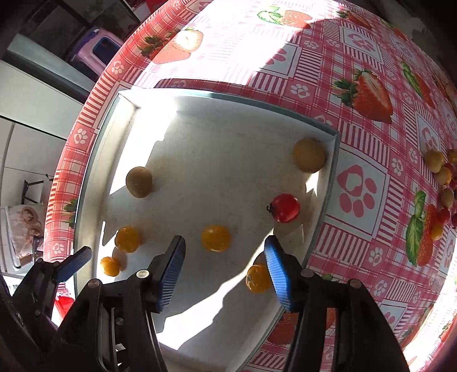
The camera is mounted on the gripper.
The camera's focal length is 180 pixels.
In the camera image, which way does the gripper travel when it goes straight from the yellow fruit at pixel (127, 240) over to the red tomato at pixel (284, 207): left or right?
right
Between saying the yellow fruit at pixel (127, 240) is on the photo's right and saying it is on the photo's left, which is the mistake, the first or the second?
the first
